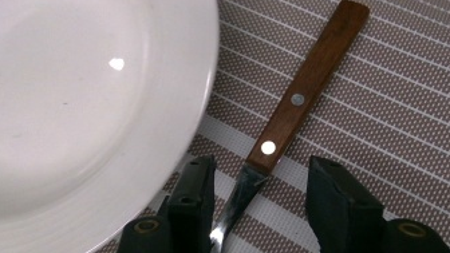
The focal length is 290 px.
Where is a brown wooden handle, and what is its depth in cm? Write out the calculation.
Position in the image: (312, 76)
Endpoints: (295, 78), (320, 93)
Size in the image = sqrt((320 - 295)**2 + (93 - 78)**2) = 29 px
Actual size ~ 1.4 cm
Depth = focal length * actual size / size in the image = 290 * 1.4 / 29 = 14.0 cm
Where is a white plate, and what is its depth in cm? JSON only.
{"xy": [82, 72], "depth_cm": 16.1}
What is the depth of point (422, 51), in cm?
14.7
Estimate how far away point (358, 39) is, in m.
0.15
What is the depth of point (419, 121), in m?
0.14
